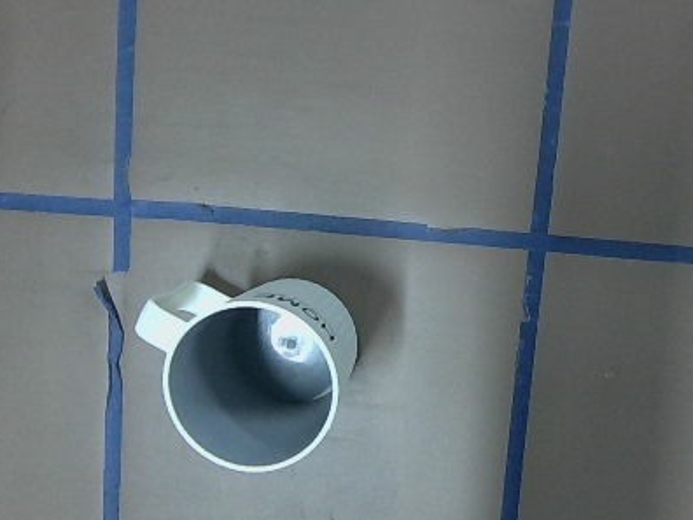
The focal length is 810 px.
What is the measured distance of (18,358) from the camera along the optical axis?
50.6 centimetres

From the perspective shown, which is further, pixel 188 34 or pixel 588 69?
pixel 188 34

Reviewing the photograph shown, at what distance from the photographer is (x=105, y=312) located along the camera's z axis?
1.627 ft

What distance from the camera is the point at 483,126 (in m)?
0.452

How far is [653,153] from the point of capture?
1.446 ft

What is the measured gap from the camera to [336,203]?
1.539ft

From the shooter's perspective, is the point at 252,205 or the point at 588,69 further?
the point at 252,205

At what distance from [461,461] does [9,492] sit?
27.6 cm

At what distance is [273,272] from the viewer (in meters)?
0.480

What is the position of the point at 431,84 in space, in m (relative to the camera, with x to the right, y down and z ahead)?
(0.048, -0.098, 0.453)

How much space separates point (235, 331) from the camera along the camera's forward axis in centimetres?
47.3

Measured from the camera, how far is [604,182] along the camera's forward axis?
0.446 metres

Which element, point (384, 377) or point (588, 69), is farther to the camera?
point (384, 377)

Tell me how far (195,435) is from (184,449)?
107mm

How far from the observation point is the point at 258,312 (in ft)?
1.588

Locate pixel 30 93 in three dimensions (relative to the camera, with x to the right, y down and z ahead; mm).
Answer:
(-179, -95, 485)

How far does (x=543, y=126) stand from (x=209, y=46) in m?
0.193

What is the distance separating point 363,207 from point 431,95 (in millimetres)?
74

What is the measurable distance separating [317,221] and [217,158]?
0.067m

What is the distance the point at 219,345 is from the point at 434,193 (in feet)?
0.480

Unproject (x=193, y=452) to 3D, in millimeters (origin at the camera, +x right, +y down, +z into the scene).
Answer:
(-91, 116, 499)
